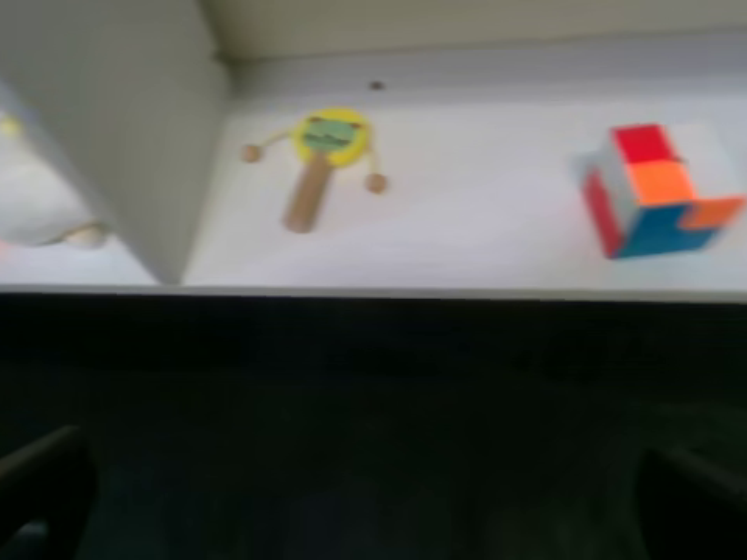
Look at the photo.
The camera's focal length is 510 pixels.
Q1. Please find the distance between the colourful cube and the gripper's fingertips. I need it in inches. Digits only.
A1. 8.6

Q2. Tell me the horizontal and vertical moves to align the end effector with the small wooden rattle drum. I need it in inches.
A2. left by 0.4 and up by 0.1

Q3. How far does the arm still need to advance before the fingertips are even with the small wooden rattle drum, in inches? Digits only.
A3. 10.7

